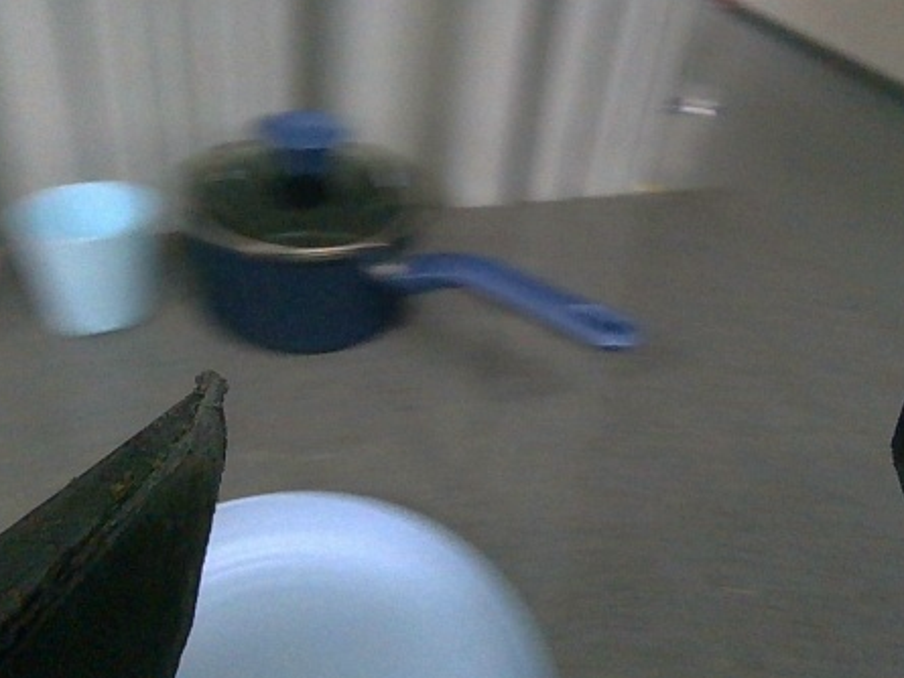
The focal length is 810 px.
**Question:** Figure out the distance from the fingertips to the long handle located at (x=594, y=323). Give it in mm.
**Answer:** 370 millimeters

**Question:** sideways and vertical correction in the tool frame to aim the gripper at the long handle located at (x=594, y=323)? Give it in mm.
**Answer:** 52 millimeters right, 209 millimeters down

